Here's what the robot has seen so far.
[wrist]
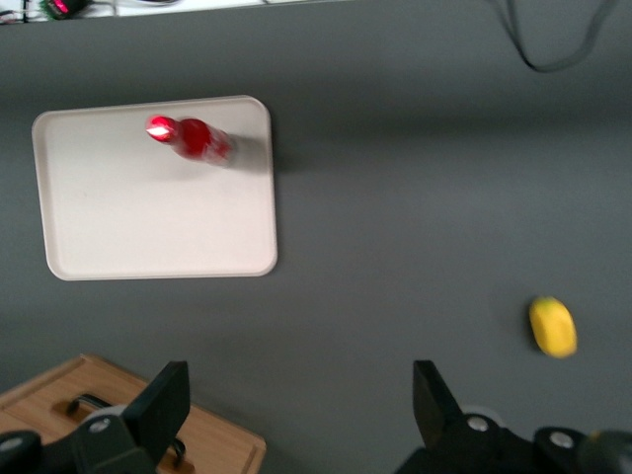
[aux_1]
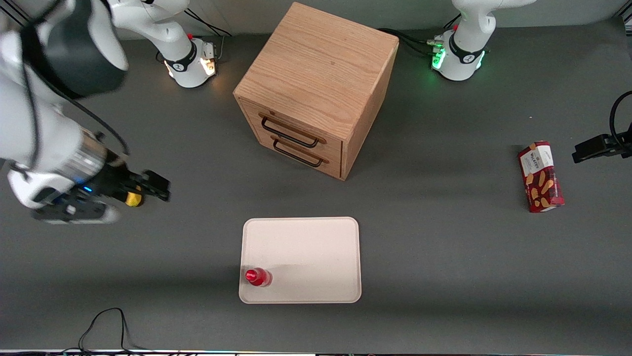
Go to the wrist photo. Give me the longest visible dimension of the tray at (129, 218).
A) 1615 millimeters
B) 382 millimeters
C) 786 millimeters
B) 382 millimeters
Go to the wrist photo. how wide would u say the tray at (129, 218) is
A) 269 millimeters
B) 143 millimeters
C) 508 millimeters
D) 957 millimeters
A) 269 millimeters
